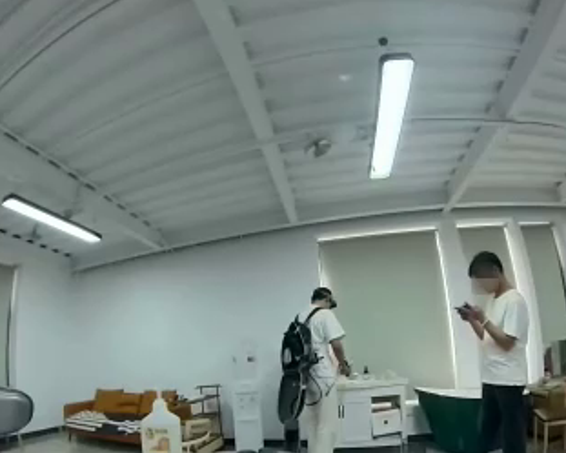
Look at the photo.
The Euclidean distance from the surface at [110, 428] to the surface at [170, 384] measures 1.01m.
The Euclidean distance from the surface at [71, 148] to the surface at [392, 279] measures 3.81m.
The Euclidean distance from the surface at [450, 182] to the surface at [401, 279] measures 1.35m.
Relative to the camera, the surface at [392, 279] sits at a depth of 3.43m.
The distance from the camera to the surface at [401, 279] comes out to 3.41m.
